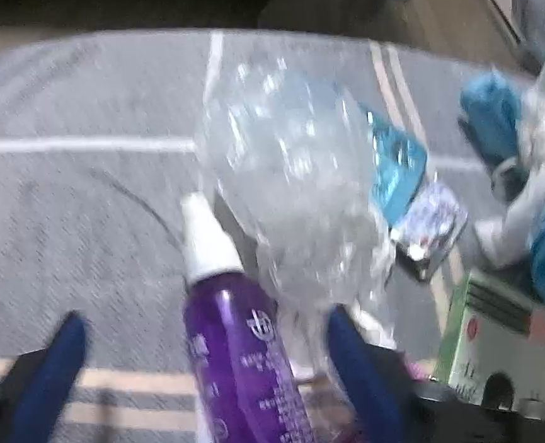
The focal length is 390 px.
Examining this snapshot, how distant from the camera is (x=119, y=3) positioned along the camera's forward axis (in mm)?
627

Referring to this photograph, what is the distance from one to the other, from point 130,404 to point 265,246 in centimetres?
8.0

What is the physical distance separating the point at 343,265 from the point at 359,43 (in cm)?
19.9

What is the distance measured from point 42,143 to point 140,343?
0.119 m

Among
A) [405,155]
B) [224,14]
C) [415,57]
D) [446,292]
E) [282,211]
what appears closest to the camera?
[282,211]

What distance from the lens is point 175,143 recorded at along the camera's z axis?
193 mm

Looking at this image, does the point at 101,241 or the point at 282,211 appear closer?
the point at 282,211

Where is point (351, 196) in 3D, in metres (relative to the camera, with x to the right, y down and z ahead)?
(0.029, -0.009, 0.140)

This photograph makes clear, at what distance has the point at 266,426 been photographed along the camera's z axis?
0.362 feet

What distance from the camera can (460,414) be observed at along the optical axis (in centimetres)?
7.1

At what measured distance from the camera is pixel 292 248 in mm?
131

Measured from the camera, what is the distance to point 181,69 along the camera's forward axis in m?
0.220

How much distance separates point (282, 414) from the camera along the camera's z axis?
0.370ft

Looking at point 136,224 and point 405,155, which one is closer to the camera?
point 136,224

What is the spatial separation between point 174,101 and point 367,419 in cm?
18.7

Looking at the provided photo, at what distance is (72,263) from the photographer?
0.151m

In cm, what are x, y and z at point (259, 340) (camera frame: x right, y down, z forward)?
(-0.4, 3.9, 12.5)

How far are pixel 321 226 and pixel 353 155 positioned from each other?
0.034 m

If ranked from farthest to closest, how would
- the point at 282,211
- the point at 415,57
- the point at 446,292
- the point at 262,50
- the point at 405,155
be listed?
the point at 415,57, the point at 262,50, the point at 405,155, the point at 446,292, the point at 282,211

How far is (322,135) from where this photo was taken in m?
0.144

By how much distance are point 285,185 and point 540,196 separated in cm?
15.4

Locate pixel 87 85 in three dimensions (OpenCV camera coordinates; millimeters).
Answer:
(-107, -82, 202)
